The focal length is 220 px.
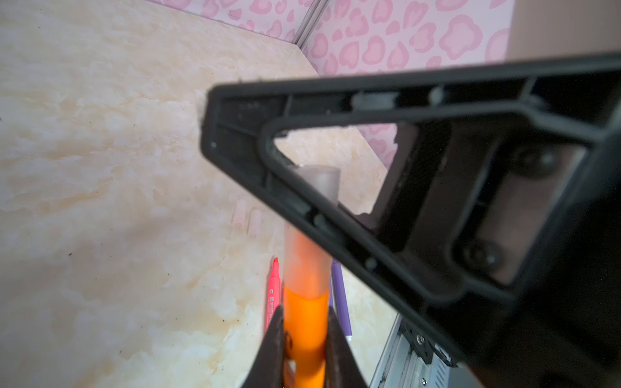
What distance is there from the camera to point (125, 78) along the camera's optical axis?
0.996 feet

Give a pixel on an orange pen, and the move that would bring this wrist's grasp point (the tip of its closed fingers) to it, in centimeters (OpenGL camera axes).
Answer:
[305, 322], offset (0.2, 1.3, 2.7)

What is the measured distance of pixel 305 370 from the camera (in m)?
0.066

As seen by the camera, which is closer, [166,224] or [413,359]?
[166,224]

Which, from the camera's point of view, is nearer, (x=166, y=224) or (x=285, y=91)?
(x=285, y=91)

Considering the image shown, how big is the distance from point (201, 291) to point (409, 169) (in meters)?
0.239

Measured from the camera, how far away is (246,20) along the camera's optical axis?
23.80 inches

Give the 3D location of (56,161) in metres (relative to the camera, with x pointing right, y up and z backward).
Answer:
(-0.243, 0.030, -0.214)

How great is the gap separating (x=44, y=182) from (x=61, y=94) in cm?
11.0

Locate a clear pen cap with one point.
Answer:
(304,262)

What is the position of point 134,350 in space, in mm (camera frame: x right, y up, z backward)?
(-142, -124, -183)

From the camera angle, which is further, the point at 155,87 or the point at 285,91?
the point at 155,87

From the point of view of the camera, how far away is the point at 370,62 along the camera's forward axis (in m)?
0.670

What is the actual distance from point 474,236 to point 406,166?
28mm

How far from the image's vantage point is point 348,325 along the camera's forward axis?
11.92 inches

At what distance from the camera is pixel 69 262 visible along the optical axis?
0.613 ft

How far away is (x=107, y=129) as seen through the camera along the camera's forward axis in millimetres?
257

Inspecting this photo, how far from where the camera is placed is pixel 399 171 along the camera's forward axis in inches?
2.98

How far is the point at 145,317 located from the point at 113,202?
11.4 cm
